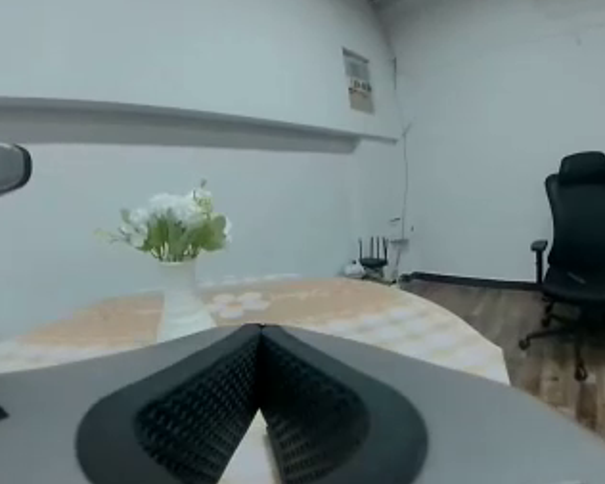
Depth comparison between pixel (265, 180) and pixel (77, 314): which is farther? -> pixel (265, 180)
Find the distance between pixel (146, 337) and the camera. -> approx. 0.57 meters
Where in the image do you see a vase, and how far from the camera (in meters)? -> (175, 289), 0.40 meters
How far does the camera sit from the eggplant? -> no eggplant visible
